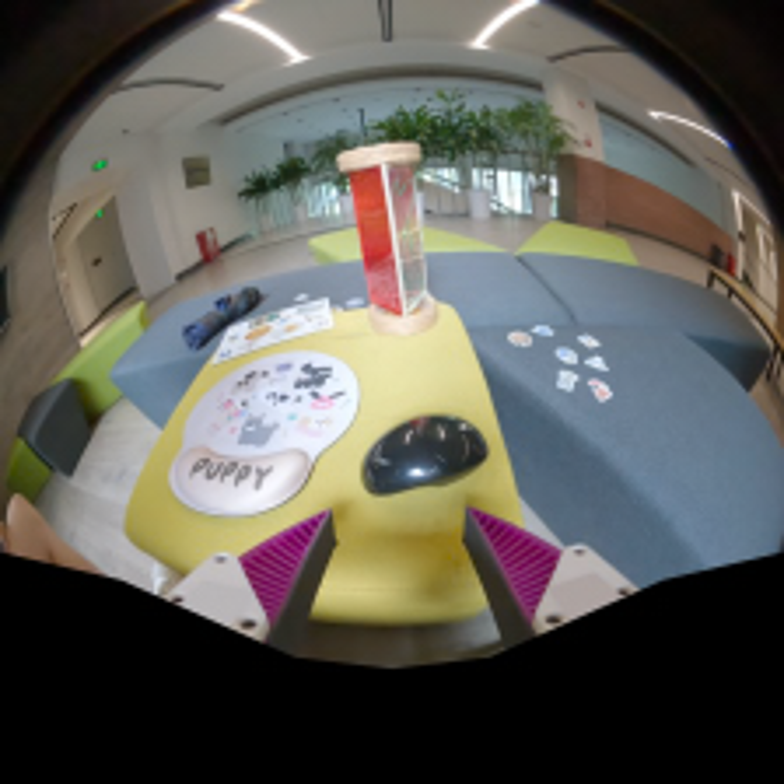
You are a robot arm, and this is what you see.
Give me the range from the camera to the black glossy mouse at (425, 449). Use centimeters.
23.0 cm
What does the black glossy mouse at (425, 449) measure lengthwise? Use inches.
3.7 in
